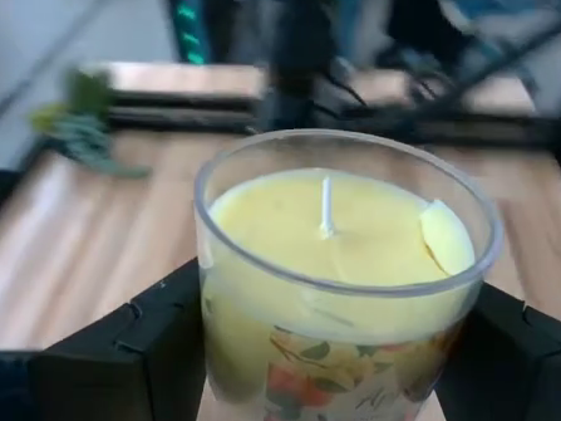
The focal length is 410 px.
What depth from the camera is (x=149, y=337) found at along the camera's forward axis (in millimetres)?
65

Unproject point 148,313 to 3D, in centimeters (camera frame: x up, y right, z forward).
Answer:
(-1.8, -2.4, 7.2)

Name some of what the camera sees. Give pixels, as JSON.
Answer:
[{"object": "candle", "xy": [343, 274]}]

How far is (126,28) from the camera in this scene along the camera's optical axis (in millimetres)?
2710

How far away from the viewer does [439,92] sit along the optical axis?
54.2cm

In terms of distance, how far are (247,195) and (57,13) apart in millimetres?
3504

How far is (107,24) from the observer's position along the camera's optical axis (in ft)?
8.984

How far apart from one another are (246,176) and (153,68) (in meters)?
0.753

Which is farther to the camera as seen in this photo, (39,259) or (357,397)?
(39,259)

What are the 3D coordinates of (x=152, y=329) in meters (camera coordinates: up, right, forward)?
(-0.020, -0.021, 0.067)

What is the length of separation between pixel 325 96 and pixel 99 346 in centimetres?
57.4

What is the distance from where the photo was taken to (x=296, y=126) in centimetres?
57.0

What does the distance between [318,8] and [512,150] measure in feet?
1.154

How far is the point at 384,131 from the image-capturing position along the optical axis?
58.5 centimetres

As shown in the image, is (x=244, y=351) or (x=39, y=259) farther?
(x=39, y=259)

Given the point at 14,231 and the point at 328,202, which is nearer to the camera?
the point at 328,202

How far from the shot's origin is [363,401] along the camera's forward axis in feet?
0.227

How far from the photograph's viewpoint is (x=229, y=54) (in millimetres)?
2125
